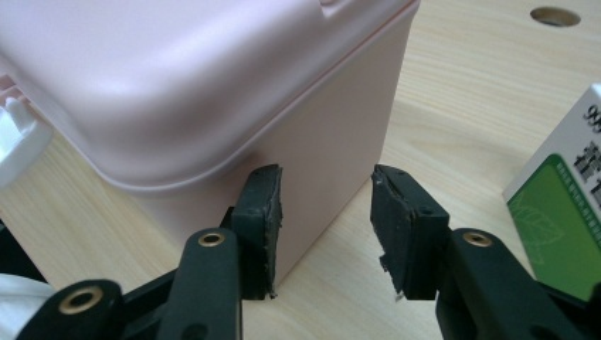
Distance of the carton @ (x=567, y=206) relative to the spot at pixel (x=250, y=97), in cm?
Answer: 17.0
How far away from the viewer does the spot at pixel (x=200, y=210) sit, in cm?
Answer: 8.1
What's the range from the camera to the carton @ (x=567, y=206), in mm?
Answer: 155
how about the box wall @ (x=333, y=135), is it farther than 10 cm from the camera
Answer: Yes.
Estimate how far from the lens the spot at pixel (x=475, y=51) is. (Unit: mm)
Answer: 325
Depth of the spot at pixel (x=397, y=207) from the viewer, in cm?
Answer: 8.1
